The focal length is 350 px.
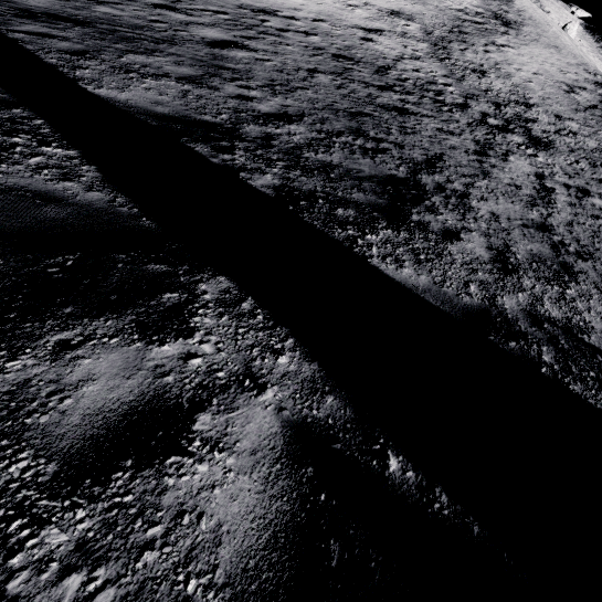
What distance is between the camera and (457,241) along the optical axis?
617cm

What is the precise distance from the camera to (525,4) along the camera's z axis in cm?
4247

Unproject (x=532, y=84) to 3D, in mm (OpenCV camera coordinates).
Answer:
(15395, -14342, 21913)

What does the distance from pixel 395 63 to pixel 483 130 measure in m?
5.80

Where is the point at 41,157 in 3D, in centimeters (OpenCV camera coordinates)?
(-283, -158, 397)

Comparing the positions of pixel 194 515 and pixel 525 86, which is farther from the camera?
pixel 525 86

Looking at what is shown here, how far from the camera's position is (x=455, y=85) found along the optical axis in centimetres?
1704

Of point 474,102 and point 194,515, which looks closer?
point 194,515

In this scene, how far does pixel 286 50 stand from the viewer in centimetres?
1269

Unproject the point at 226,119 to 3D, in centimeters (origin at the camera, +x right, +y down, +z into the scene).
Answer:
(-149, -368, 710)

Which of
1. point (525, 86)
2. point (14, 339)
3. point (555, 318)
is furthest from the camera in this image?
point (525, 86)

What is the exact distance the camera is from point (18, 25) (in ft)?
24.1

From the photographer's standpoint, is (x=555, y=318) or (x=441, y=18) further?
(x=441, y=18)

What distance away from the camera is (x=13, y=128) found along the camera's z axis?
4196 millimetres

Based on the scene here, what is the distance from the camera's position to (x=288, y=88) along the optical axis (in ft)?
32.4

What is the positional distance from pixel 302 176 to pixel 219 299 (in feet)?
12.8

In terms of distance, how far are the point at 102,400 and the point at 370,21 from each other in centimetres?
2489

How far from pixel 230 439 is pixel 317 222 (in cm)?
357

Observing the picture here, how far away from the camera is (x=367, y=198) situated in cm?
629

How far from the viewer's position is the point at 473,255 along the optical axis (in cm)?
596

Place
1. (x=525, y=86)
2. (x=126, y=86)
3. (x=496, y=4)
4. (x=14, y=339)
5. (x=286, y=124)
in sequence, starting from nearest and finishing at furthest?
(x=14, y=339) < (x=126, y=86) < (x=286, y=124) < (x=525, y=86) < (x=496, y=4)

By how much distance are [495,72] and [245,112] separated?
21.9 metres

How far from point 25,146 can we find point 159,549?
4.41m
